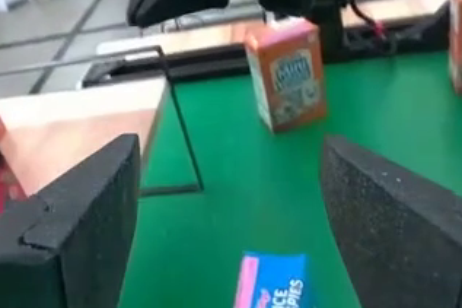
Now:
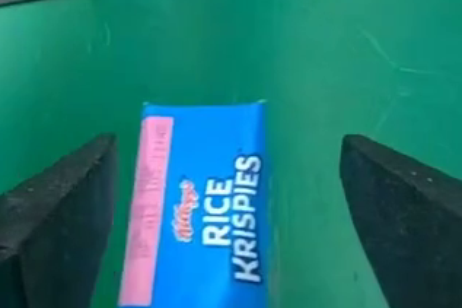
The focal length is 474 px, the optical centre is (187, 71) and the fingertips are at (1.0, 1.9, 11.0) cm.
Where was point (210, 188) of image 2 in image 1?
[276, 293]
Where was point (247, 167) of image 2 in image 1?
[295, 284]
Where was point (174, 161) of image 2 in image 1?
[258, 279]
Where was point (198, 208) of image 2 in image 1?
[269, 301]
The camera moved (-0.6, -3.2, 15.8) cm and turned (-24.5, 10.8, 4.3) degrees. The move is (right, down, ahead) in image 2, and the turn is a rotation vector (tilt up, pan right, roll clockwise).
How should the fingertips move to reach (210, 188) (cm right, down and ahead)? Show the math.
Match in image 1: (276, 293)
Lens distortion: small
Corrected for the turn = (276, 293) rotated by (24.5, -10.8, -4.3) degrees = (188, 71)
Shift in y = 71 - 188 = -117 px
Pixels from centre = 71 - 71 = 0 px
Depth = (focal length * move down - pixels from centre * move ahead) / shift = (474 * (-3.2) - 0 * 15.8) / (-117) = (-1516.8 - 0) / (-117) = -1516.8 / (-117) = 13.0 cm
Right of the camera = (x - centre x) * depth / focal length = (210 - 187) * 13.0 / 474 = 0.6 cm
Down from the camera = (y - centre y) * depth / focal length = (188 - 71) * 13.0 / 474 = 3.2 cm
From the fingertips = (right, down, depth) - fingertips = (0.6, 3.2, 13.0) - (1.0, 1.9, 11.0) = (-0.4, 1.3, 2.0) cm
Would closing now pinch that exact spot? no
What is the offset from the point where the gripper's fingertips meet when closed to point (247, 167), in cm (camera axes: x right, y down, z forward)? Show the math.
Match in image 1: (295, 284)
Lens distortion: small
Corrected for the turn = (295, 284) rotated by (24.5, -10.8, -4.3) degrees = (204, 61)
Shift in y = 61 - 167 = -106 px
Pixels from centre = 61 - 71 = -10 px
Depth = (focal length * move down - pixels from centre * move ahead) / shift = (474 * (-3.2) - (-10) * 15.8) / (-106) = (-1516.8 - (-158)) / (-106) = -1358.8 / (-106) = 12.8 cm
Right of the camera = (x - centre x) * depth / focal length = (247 - 187) * 12.8 / 474 = 1.6 cm
Down from the camera = (y - centre y) * depth / focal length = (167 - 71) * 12.8 / 474 = 2.6 cm
From the fingertips = (right, down, depth) - fingertips = (1.6, 2.6, 12.8) - (1.0, 1.9, 11.0) = (0.6, 0.7, 1.8) cm
Would closing now pinch that exact spot? no
